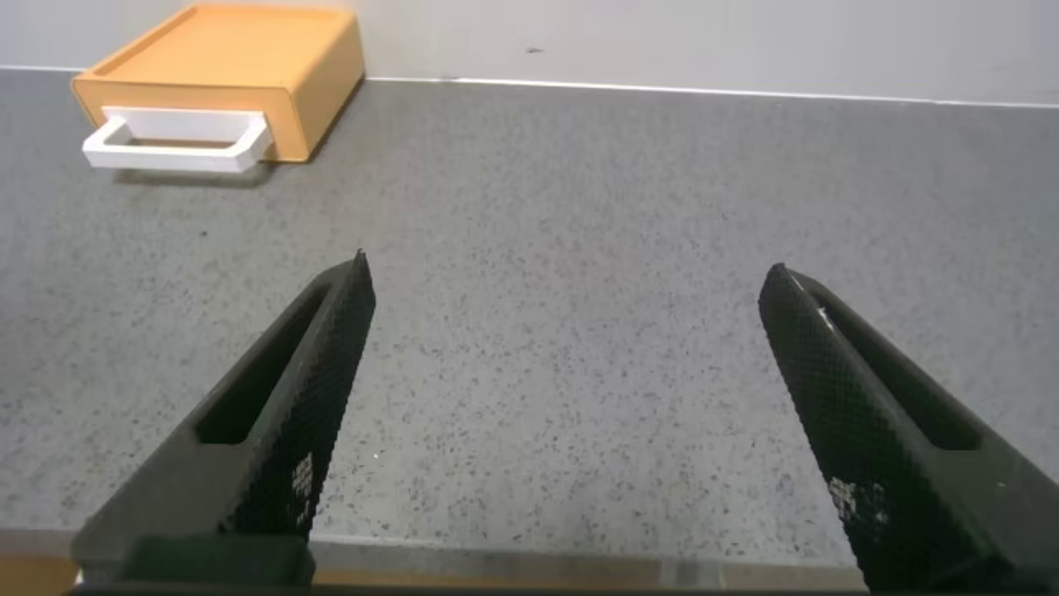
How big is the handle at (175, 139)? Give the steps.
True size ≈ 15.4 cm
Edges: (90, 136), (272, 143)
Size in the image = √((272 - 90)² + (143 - 136)²) = 182 px
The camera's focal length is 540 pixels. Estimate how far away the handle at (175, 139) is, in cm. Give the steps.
Distance = focal length · true size / size in the image = 540 · 15.4 / 182 = 45.7 cm
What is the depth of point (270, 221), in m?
0.455
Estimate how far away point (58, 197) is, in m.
0.475
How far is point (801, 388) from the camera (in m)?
0.106
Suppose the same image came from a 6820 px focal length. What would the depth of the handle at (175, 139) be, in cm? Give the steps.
Distance = focal length · true size / size in the image = 6820 · 15.4 / 182 = 577.1 cm
